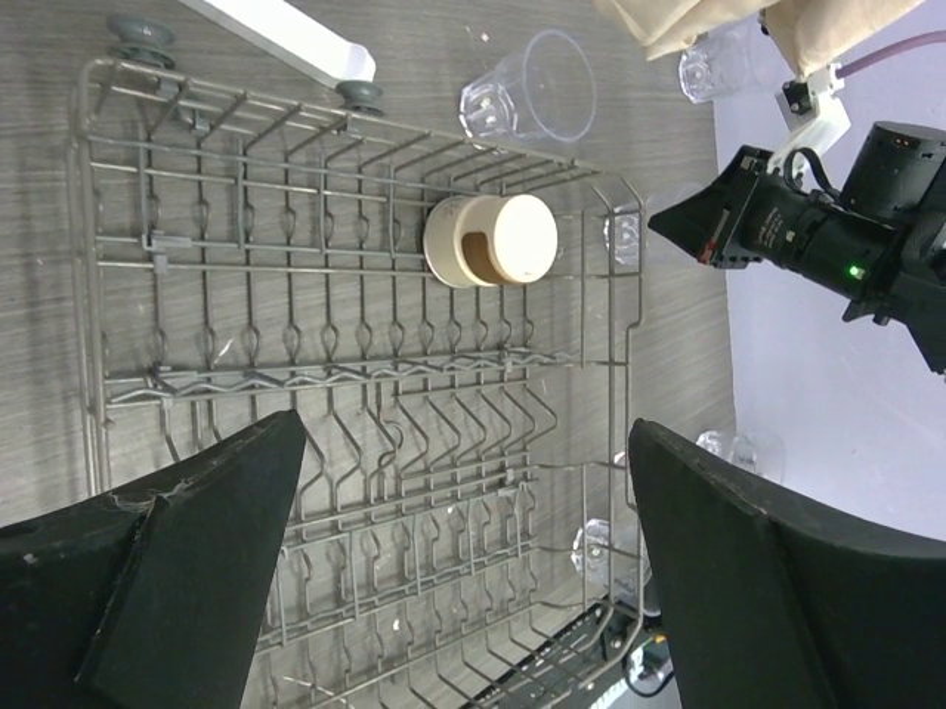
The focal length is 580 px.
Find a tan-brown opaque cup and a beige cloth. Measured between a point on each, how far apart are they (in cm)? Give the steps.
Tan-brown opaque cup: at (488, 242), depth ~ 41.4 cm
Beige cloth: at (813, 30), depth ~ 20.4 cm
Offset across the image ~ 11.6 cm
Depth offset = 41.4 - 20.4 = 21.0 cm
Total distance = sqrt(offset across the image**2 + depth offset**2) = sqrt(11.6**2 + 21.0**2) = 24.0 cm
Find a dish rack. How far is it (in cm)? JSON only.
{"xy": [254, 281], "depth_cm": 39.8}
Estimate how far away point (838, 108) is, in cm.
44.0
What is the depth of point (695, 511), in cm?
10.3
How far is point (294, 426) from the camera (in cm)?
14.1
